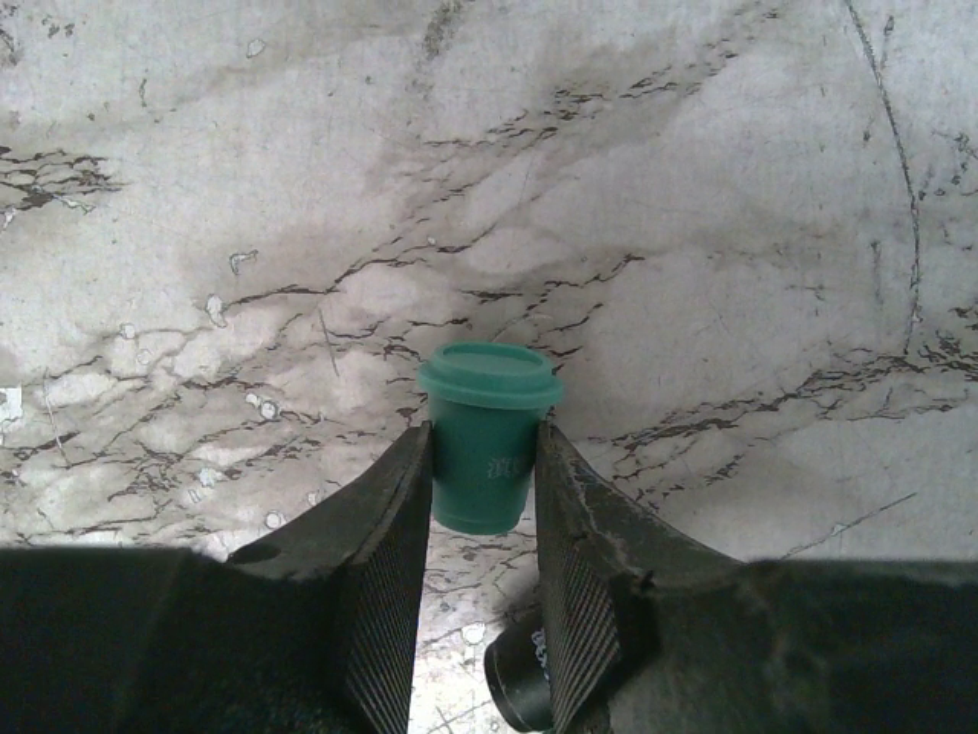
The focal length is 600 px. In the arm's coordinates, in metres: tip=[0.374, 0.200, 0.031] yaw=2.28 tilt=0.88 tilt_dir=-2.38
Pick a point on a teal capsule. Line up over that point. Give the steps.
Teal capsule: at (486, 428)
Where the gripper would land: (469, 442)
Offset right in the picture ≈ 0.005 m
Offset up in the picture ≈ 0.005 m
Picture right, in the arm's axes = (cos(yaw), sin(yaw)) = (cos(2.28), sin(2.28)) = (-0.651, 0.759)
Picture up, in the arm's axes = (-sin(yaw), cos(yaw)) = (-0.759, -0.651)
Move = offset right × picture right + offset up × picture up = 0.005 × (-0.651, 0.759) + 0.005 × (-0.759, -0.651) = (-0.007, 0.001) m
Goal = tip + move = (0.374, 0.200) + (-0.007, 0.001) = (0.367, 0.201) m
Distance to move = √((-0.007)² + 0.001²) = 0.007 m
Lined up to begin with (within 0.02 m)? 0.007 < 0.02, so yes
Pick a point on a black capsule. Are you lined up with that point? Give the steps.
Black capsule: at (517, 693)
Where the gripper would land: (469, 442)
Offset right in the picture ≈ 0.012 m
Offset up in the picture ≈ -0.064 m
Picture right, in the arm's axes = (cos(yaw), sin(yaw)) = (cos(2.28), sin(2.28)) = (-0.651, 0.759)
Picture up, in the arm's axes = (-sin(yaw), cos(yaw)) = (-0.759, -0.651)
Move = offset right × picture right + offset up × picture up = 0.012 × (-0.651, 0.759) + (-0.064) × (-0.759, -0.651) = (0.041, 0.051) m
Goal = tip + move = (0.374, 0.200) + (0.041, 0.051) = (0.415, 0.251) m
Distance to move = √(0.041² + 0.051²) = 0.065 m
Lined up (within 0.02 m)? 0.065 ≥ 0.02, so no
